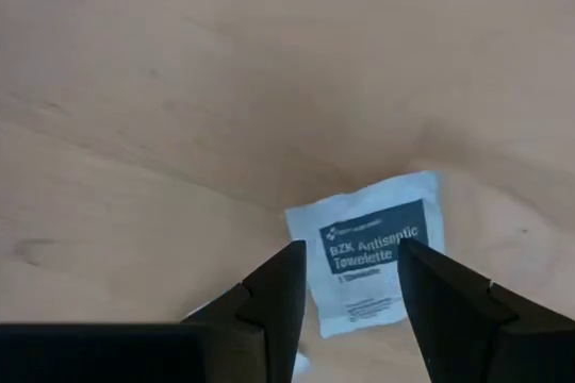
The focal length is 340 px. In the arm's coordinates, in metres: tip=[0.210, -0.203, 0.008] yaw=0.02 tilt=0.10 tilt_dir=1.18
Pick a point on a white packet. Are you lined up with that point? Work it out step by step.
White packet: pixel (352, 227)
Spot straight below the gripper: (348, 238)
Gap right in the image ~ 0.001 m
Gap up in the image ~ 0.005 m
Image right, in the arm's axes = (cos(yaw), sin(yaw)) = (cos(0.02), sin(0.02)) = (1.000, 0.020)
Image up, in the arm's axes = (-sin(yaw), cos(yaw)) = (-0.020, 1.000)
Move = gap right * image right + gap up * image up = 0.001 * (1.000, 0.020) + 0.005 * (-0.020, 1.000) = (0.001, 0.005) m
Target = tip + move = (0.210, -0.203) + (0.001, 0.005) = (0.211, -0.198) m
Distance to move = sqrt(0.001**2 + 0.005**2) = 0.005 m
Lined up (within 0.02 m)? 0.005 < 0.02, so yes
